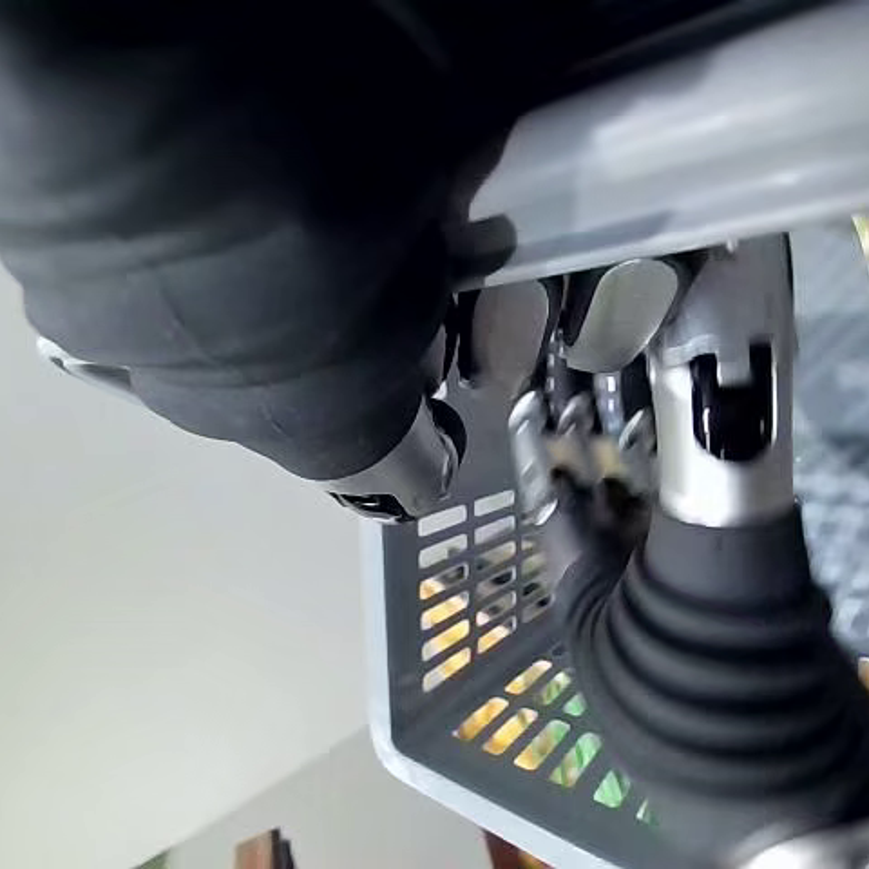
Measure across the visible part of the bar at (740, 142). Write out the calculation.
True size ≈ 2.1 cm
Opposite edges: (720, 46), (759, 232)
Apparent size = √((759 − 720)² + (232 − 46)²) = 190 px
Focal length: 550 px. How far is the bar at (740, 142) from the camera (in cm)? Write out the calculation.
Distance from the camera = focal length × true size ÷ apparent size = 550 × 2.1 ÷ 190 = 6.1 cm
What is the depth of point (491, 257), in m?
0.078
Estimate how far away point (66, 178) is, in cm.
4.3
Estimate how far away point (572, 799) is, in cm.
23.9
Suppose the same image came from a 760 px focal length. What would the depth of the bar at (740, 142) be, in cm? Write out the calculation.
Distance from the camera = focal length × true size ÷ apparent size = 760 × 2.1 ÷ 190 = 8.4 cm
